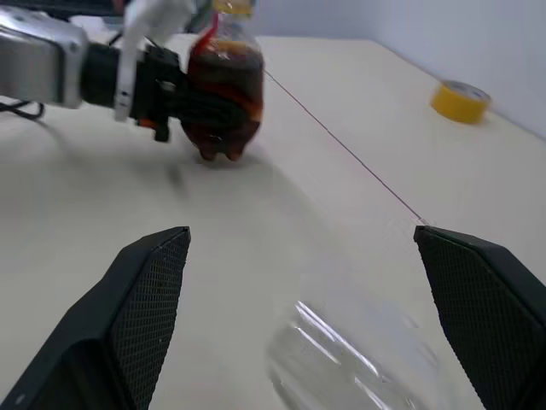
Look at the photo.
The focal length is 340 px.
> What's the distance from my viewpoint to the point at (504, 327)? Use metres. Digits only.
0.065
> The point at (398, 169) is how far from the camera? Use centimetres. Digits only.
40.4
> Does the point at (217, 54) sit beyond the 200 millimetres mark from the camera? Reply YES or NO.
YES
